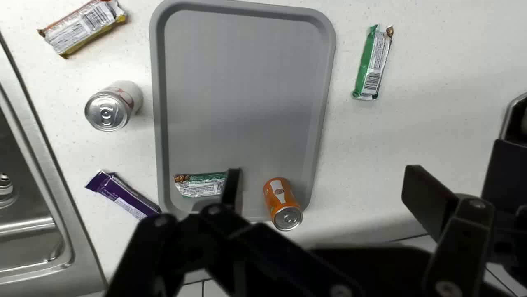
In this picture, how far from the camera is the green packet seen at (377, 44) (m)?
0.522 metres.
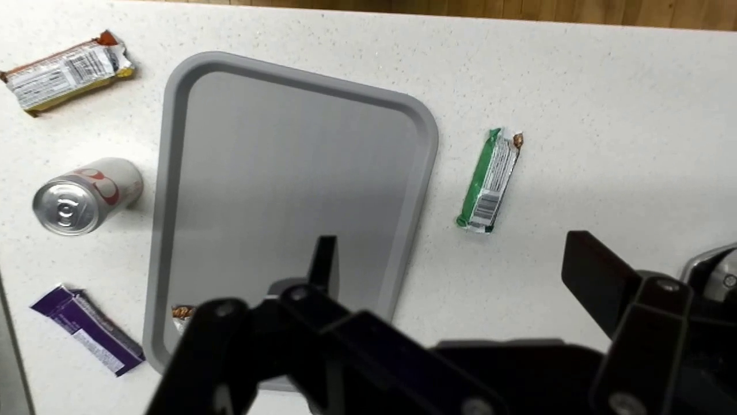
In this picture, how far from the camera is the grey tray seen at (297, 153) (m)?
0.492 metres.
